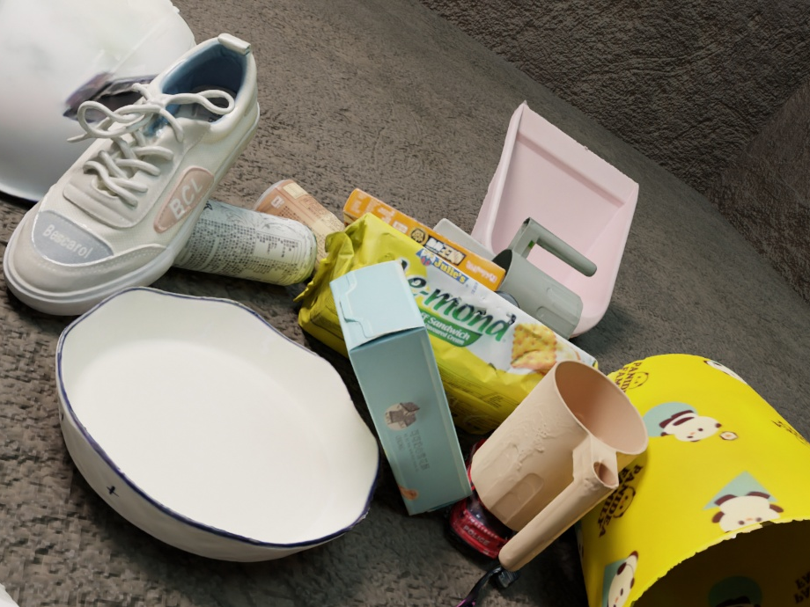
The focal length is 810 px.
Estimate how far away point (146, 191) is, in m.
0.50
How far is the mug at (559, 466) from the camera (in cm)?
56.0
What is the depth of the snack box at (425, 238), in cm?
74.3
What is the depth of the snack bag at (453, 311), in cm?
65.6
